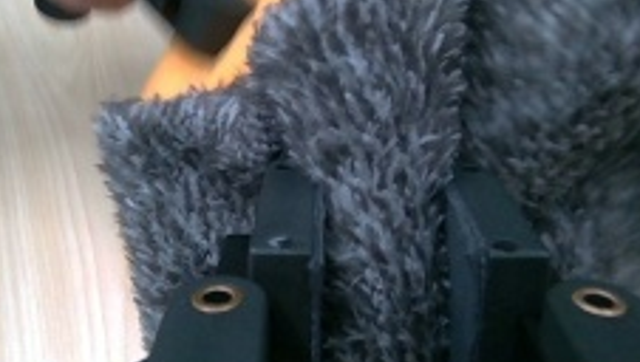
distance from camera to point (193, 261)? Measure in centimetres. About 9.7 cm.
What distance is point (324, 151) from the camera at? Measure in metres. About 0.089 m.
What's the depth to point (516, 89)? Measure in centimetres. About 9.3 cm.
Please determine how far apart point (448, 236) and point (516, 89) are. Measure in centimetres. About 2.6 cm.
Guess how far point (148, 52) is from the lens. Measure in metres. About 0.349 m.
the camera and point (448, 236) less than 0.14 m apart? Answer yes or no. Yes.
